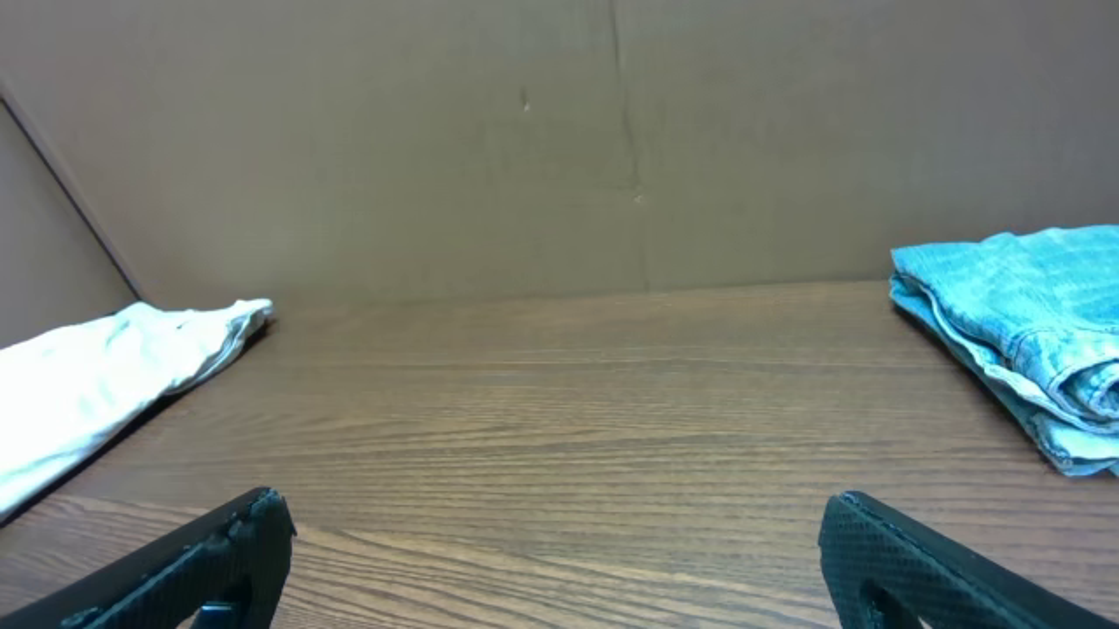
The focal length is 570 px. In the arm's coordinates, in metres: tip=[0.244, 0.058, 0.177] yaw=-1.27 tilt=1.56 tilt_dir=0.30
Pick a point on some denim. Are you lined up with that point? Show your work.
Denim: at (1011, 294)
Going straight down, the gripper lands: below the image
Error right in the image ≈ 0.288 m
Error up in the image ≈ 0.281 m
Image right, in the arm's axes = (cos(yaw), sin(yaw)) = (cos(-1.27), sin(-1.27)) = (0.296, -0.955)
Image up, in the arm's axes = (-sin(yaw), cos(yaw)) = (0.955, 0.296)
Move = error right × image right + error up × image up = 0.288 × (0.296, -0.955) + 0.281 × (0.955, 0.296) = (0.354, -0.192) m
Target = tip + move = (0.244, 0.058) + (0.354, -0.192) = (0.598, -0.134) m
Length of the move = √(0.354² + (-0.192)²) = 0.403 m
Lined up (within 0.02 m)? 0.403 ≥ 0.02, so no
